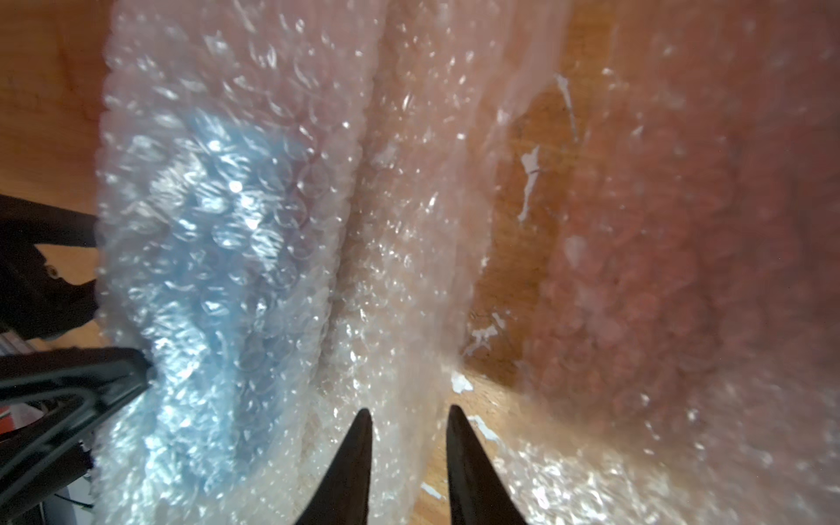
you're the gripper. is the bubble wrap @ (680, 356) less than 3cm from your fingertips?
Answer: No
